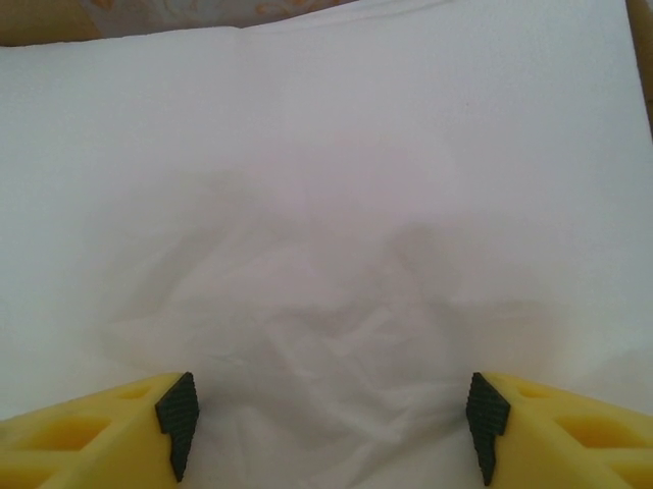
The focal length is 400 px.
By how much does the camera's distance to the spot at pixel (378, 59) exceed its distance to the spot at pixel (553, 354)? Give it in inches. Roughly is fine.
1 in

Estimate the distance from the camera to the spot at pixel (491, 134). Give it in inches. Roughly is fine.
4 in

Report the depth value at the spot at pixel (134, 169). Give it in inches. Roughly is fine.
4 in

